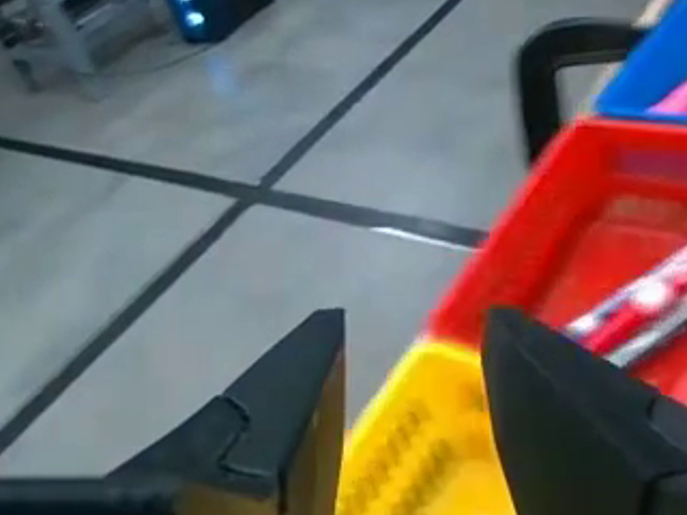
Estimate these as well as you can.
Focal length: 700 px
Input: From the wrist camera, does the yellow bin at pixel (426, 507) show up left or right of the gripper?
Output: Right
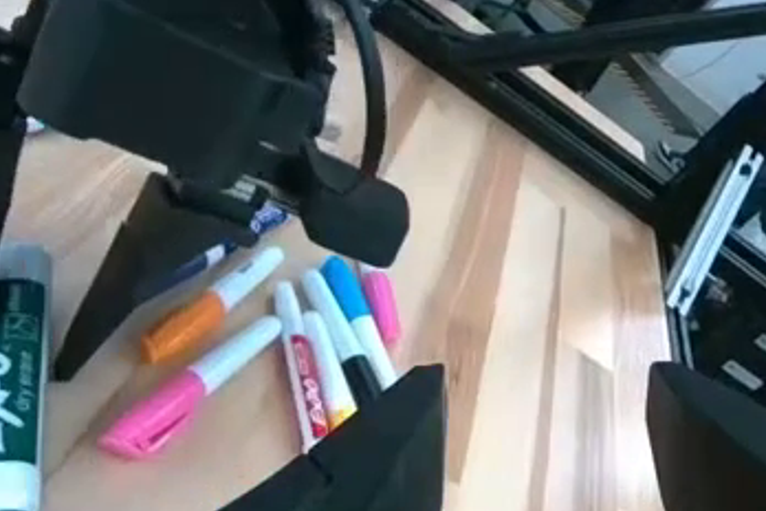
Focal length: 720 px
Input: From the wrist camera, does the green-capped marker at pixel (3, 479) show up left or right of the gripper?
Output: Left
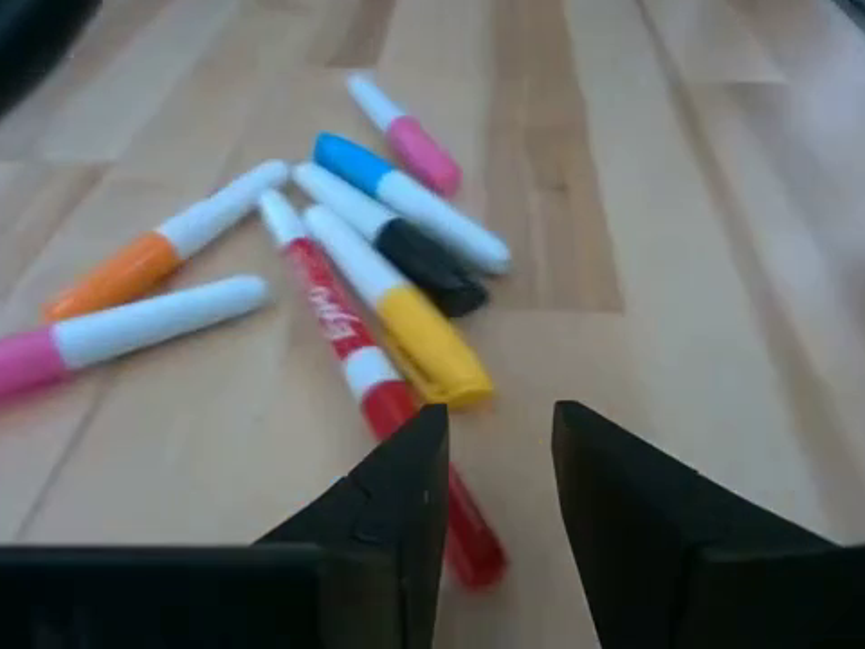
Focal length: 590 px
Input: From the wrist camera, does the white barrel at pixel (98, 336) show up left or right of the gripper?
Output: Left
